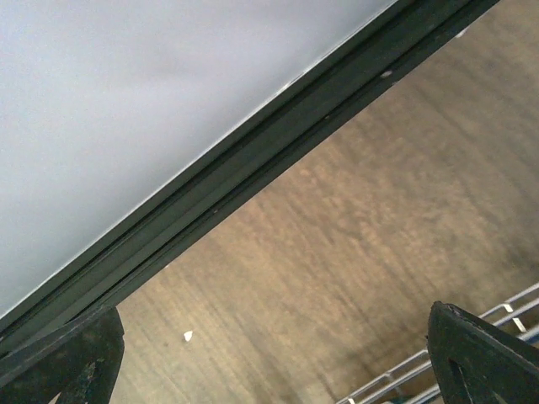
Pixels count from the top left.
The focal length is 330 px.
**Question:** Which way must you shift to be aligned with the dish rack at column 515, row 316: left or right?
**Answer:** Right, I think.

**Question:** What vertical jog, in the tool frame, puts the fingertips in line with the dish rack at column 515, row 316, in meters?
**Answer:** Move 0.100 meters down.

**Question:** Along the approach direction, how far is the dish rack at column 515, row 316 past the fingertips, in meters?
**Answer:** Still 0.108 meters.

